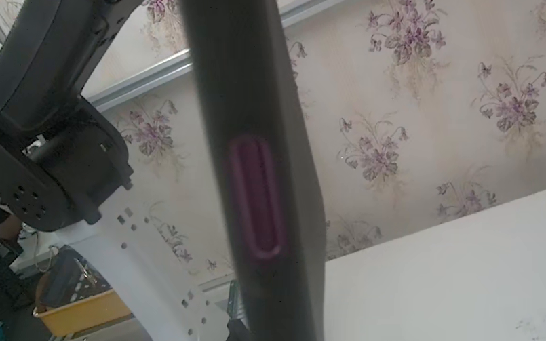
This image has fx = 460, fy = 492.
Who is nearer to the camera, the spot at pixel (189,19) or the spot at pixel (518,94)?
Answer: The spot at pixel (189,19).
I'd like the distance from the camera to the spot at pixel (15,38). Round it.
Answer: Around 35 cm.
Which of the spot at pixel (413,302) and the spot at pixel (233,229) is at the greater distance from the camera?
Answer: The spot at pixel (413,302).
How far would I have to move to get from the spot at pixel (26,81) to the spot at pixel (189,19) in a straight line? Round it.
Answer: Around 37 cm.
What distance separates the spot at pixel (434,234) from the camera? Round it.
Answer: Around 72 cm.
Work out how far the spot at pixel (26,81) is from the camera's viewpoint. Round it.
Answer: Around 37 cm.
